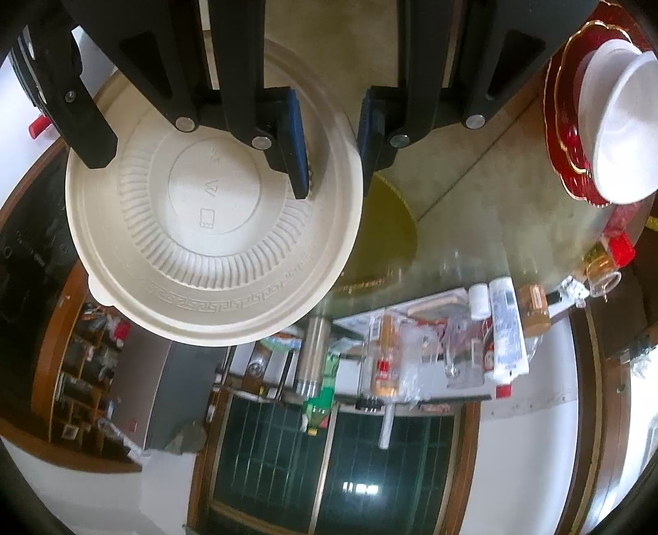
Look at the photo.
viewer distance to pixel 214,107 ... 6.2 cm.
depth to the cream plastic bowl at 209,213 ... 13.2 cm.
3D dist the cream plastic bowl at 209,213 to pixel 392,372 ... 45.6 cm.
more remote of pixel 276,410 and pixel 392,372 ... Pixel 276,410.
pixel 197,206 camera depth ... 13.0 cm.
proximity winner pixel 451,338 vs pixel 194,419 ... Pixel 451,338.
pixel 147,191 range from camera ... 11.3 cm.
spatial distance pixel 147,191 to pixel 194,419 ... 185.7 cm.
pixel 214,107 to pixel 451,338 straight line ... 49.7 cm.
